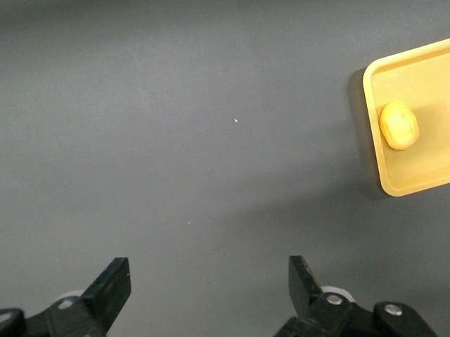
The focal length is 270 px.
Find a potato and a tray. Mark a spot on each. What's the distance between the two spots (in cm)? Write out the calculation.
Potato: at (398, 125), depth ≈ 47.5 cm
Tray: at (428, 77), depth ≈ 51.4 cm
Gap in the image plane ≈ 12.8 cm
Depth gap = 51.4 - 47.5 = 3.9 cm
Distance = √(gap in the image plane² + depth gap²) = √(12.8² + 3.9²) = 13.4 cm
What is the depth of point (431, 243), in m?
0.577
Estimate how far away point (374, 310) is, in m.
0.101
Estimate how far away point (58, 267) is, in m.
0.565
